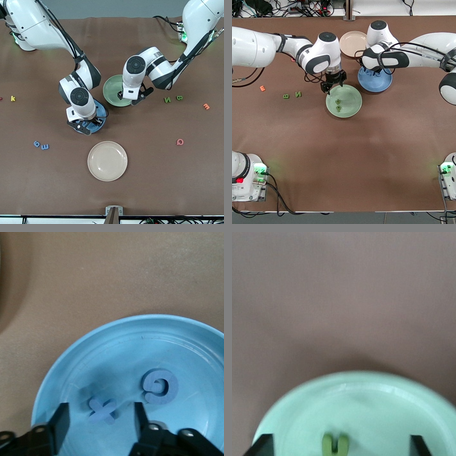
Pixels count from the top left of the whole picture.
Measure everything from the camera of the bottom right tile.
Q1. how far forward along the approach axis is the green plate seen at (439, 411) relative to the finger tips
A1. 3.2 centimetres.

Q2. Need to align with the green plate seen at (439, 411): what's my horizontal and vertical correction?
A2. Right: 7.5 centimetres and up: 1.7 centimetres.

